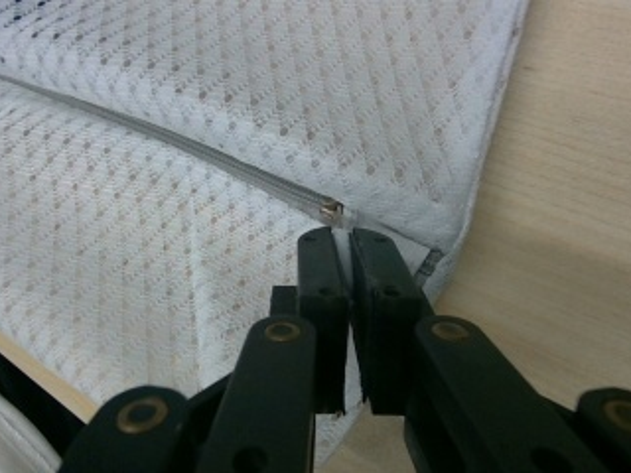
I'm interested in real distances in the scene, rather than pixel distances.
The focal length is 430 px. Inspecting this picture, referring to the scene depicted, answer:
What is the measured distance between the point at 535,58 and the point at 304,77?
0.06m

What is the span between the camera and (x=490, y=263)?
0.11 metres

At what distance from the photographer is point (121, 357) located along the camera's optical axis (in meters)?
0.15

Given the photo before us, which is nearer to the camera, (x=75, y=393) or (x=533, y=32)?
(x=533, y=32)

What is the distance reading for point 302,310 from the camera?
76 mm

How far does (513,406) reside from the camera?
5.3 centimetres

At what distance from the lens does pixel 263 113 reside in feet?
0.40

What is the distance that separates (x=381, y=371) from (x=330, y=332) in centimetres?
1.2

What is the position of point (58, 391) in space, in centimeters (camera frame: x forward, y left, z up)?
(17.4, 10.7, -6.5)

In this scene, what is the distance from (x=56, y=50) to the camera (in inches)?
6.11

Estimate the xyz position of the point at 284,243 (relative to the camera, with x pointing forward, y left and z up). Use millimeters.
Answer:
(117, 8, -2)

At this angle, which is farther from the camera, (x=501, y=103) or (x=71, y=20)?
(x=71, y=20)

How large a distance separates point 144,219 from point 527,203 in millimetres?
116

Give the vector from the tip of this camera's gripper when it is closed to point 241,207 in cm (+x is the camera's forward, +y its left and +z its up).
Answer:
(1.2, 2.8, 1.7)

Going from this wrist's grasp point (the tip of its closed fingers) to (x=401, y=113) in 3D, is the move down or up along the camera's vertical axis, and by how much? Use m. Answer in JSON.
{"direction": "up", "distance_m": 0.037}

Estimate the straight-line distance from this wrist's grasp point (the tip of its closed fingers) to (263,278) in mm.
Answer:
22

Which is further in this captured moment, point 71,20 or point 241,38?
point 71,20

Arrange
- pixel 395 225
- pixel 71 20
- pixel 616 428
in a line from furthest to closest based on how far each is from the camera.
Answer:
pixel 71 20
pixel 395 225
pixel 616 428

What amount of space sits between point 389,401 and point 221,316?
6.4 centimetres

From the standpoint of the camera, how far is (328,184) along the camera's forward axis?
0.345 ft

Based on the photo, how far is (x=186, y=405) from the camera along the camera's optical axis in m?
0.06

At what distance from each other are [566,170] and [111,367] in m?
0.15

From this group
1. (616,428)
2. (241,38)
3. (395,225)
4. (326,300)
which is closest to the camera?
(616,428)

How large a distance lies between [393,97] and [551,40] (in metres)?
0.04

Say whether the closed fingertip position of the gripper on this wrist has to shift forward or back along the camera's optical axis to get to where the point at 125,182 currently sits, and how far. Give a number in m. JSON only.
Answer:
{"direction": "forward", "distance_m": 0.036}

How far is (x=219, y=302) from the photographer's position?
12.6cm

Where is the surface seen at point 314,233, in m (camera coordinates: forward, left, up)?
(0.101, 0.000, 0.001)
